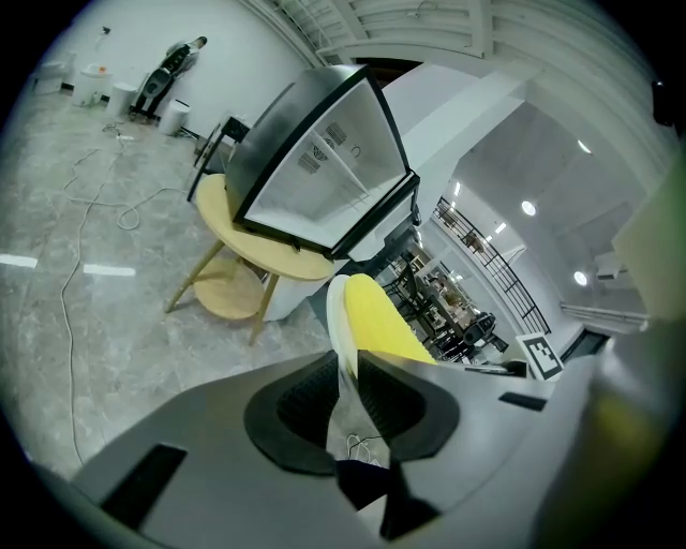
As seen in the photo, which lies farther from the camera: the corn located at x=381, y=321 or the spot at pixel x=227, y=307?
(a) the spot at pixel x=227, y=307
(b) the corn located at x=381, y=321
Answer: a
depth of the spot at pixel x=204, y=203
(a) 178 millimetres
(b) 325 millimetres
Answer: b
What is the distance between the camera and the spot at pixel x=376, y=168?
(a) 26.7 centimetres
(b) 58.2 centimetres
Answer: b
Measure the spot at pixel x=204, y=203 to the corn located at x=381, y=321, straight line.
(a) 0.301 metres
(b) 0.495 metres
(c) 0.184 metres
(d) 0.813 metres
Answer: b
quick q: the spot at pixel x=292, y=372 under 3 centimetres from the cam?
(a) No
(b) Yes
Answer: a
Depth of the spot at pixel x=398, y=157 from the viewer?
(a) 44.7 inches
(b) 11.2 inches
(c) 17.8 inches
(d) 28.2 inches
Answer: c
